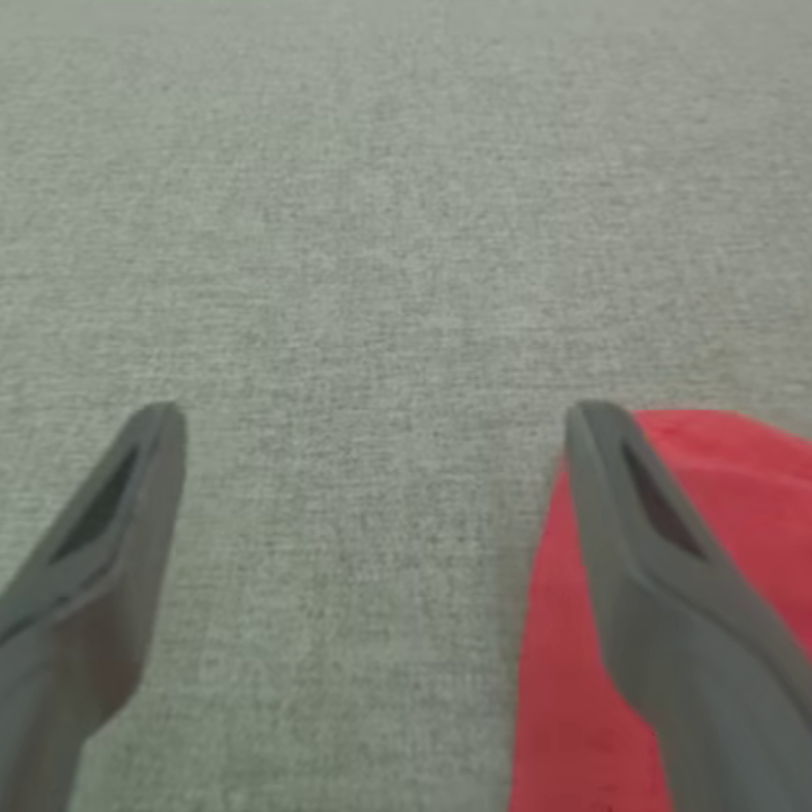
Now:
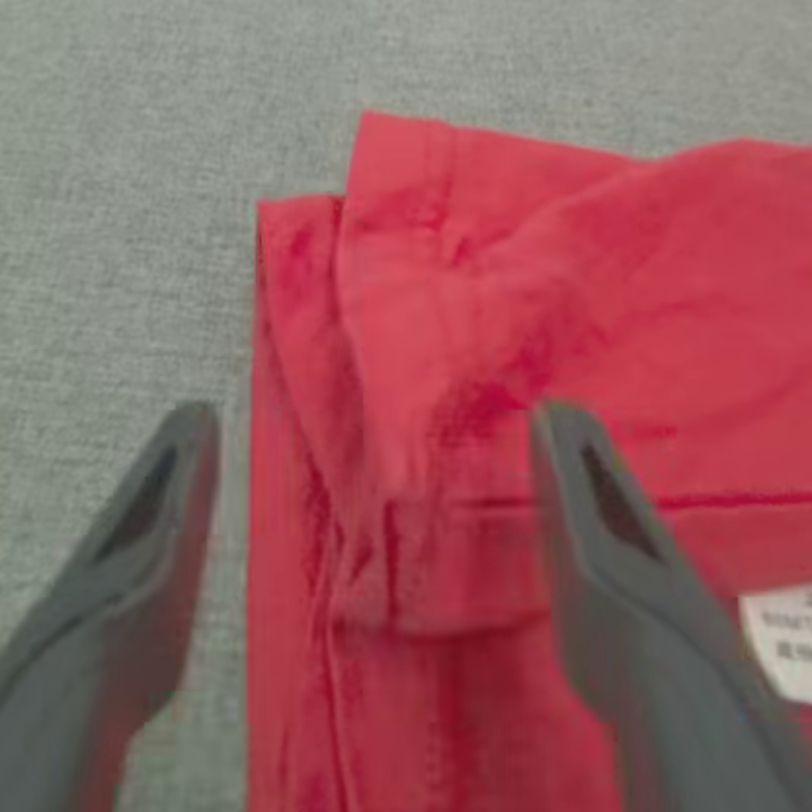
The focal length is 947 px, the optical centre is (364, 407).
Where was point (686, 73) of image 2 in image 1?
out of view
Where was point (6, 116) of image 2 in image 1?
out of view
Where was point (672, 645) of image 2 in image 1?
on the gripper
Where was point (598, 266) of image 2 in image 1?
out of view
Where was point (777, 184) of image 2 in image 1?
out of view
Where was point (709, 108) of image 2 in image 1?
out of view
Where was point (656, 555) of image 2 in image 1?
on the gripper
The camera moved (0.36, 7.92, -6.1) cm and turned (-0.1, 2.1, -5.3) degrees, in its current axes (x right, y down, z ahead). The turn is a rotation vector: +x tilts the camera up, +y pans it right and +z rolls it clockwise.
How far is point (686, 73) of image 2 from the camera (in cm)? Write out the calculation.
In image 1: out of view, so can't triangulate
Estimated depth ≈ 23.2 cm
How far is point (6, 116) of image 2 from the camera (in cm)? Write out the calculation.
In image 1: out of view, so can't triangulate
Estimated depth ≈ 20.1 cm
